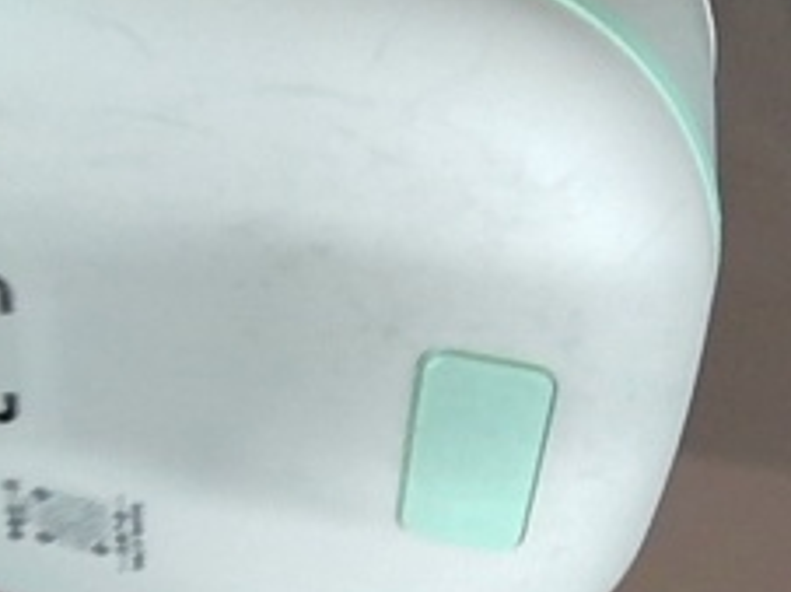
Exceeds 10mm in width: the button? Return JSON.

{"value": true}

